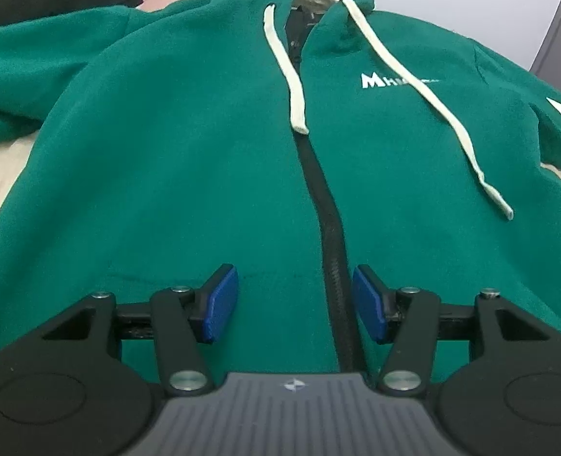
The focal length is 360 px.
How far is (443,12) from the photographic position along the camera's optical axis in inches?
48.83

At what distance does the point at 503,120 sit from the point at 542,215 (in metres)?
0.118

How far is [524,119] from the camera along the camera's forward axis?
29.2 cm

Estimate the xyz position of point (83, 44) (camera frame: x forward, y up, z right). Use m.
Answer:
(0.289, 0.176, -0.200)

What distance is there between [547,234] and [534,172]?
5.8cm

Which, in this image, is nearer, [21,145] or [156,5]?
[21,145]

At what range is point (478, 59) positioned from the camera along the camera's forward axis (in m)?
0.418

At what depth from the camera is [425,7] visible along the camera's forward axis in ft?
4.073

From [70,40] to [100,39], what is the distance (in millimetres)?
32

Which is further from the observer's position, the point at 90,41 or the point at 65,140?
the point at 90,41

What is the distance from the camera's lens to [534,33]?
1.203 meters

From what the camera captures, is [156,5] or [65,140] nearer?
[65,140]

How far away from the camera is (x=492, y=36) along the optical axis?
1.269 m

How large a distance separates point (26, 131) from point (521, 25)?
5.956 ft

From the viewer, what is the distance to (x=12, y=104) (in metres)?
0.222

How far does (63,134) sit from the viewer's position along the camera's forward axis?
0.180 metres

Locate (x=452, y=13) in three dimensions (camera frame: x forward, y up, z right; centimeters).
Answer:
(123.2, 90.7, 73.5)
